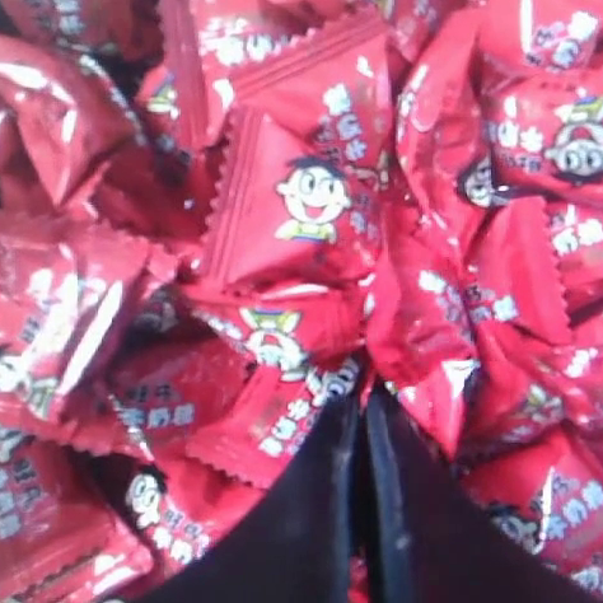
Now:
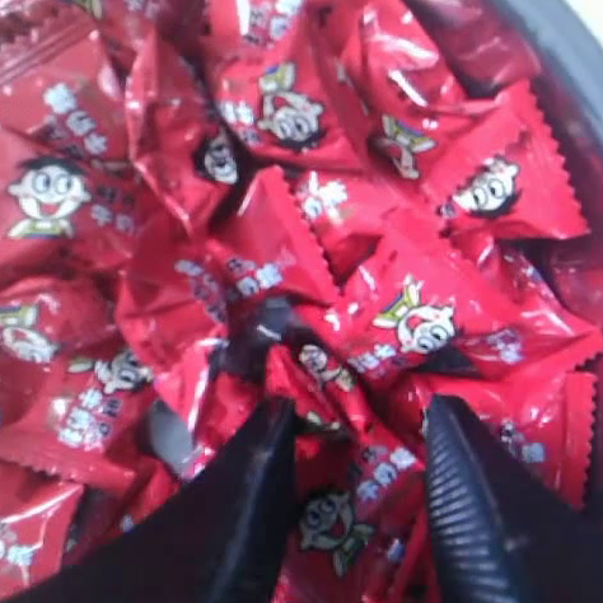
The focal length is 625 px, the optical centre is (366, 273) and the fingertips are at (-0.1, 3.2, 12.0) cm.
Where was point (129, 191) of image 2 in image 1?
[375, 200]
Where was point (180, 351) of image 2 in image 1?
[428, 376]
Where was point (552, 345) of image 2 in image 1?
out of view
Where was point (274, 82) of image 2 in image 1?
[585, 112]
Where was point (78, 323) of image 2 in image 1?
[333, 334]
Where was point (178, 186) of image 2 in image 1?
[444, 206]
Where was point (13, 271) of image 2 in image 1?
[273, 272]
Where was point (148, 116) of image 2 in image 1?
[433, 131]
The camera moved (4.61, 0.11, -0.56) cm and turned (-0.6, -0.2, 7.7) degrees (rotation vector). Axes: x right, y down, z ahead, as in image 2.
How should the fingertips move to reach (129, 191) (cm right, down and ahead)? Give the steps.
In image 1: (375, 200)
Lens distortion: small
With the camera's turn undone = (375, 200) rotated by (0.6, 0.2, -7.7) degrees = (367, 193)
Disparity in x = 367 - 129 = 238 px
Pixels from centre = 367 - 366 = 1 px
Depth = (focal length * move right - pixels from centre * move ahead) / disparity = (625 * 4.61 - 1 * (-0.56)) / 238 = (2881.25 - (-0.56)) / 238 = 2881.81 / 238 = 12.1 cm
Right of the camera = (x - centre x) * depth / focal length = (129 - 366) * 12.1 / 625 = -4.6 cm
Down from the camera = (y - centre y) * depth / focal length = (191 - 273) * 12.1 / 625 = -1.6 cm
From the fingertips = (right, down, depth) - fingertips = (-4.6, -1.6, 12.1) - (-0.1, 3.2, 12.0) = (-4.5, -4.8, 0.1) cm
If I closed now, would that point be between the fingertips? no
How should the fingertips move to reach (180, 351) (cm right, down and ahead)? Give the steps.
In image 1: (428, 376)
Lens distortion: small
With the camera's turn undone = (428, 376) rotated by (0.6, 0.2, -7.7) degrees = (443, 360)
Disparity in x = 443 - 180 = 263 px
Pixels from centre = 443 - 366 = 77 px
Depth = (focal length * move right - pixels from centre * move ahead) / disparity = (625 * 4.61 - 77 * (-0.56)) / 263 = (2881.25 - (-43.12)) / 263 = 2924.37 / 263 = 11.1 cm
Right of the camera = (x - centre x) * depth / focal length = (180 - 366) * 11.1 / 625 = -3.3 cm
Down from the camera = (y - centre y) * depth / focal length = (351 - 273) * 11.1 / 625 = 1.4 cm
From the fingertips = (right, down, depth) - fingertips = (-3.3, 1.4, 11.1) - (-0.1, 3.2, 12.0) = (-3.2, -1.8, -0.9) cm
If I closed now, would that point be between the fingertips? no
